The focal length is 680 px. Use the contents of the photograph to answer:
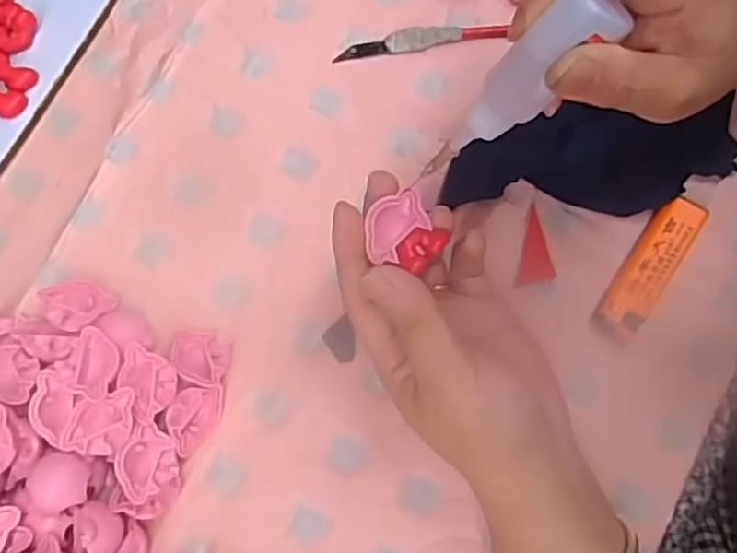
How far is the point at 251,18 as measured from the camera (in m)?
0.391

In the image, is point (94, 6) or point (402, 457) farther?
point (94, 6)

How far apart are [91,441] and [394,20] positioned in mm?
273

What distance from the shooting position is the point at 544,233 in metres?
0.354

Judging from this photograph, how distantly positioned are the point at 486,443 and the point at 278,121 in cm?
21.2

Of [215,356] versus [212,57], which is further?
[212,57]

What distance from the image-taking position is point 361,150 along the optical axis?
37.6 cm

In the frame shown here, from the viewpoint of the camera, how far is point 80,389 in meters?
0.320

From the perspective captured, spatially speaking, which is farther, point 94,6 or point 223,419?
point 94,6

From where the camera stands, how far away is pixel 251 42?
1.274ft

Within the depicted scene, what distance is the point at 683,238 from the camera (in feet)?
1.125

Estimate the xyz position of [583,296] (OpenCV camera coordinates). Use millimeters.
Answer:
(110, 10, 348)

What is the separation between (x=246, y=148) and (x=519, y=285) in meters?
0.165

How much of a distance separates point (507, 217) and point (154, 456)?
0.701 feet

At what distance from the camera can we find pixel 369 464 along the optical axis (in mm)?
341

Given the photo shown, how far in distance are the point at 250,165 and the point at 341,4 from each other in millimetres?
107

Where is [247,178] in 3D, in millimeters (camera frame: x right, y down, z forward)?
(-66, -54, 376)

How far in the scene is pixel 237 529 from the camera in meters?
0.339

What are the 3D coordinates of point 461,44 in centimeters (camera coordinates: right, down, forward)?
(5.2, -12.9, 38.2)

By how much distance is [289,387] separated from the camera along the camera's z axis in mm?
350

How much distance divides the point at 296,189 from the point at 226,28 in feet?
0.339
